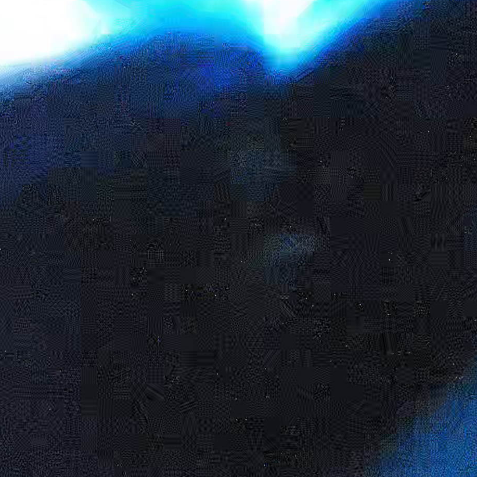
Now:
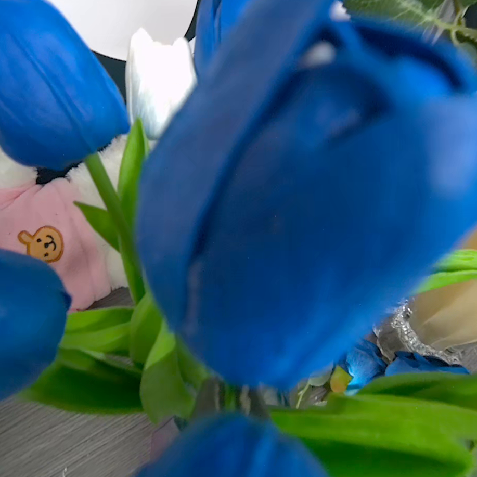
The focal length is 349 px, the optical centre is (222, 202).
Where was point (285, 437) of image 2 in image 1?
moved
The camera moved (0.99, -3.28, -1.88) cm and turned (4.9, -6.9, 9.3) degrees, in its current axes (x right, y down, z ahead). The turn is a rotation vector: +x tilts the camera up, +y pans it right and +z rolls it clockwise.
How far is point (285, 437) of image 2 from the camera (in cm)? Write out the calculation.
Match in image 1: it moved, so can't triangulate
Estimated depth ≈ 6.0 cm
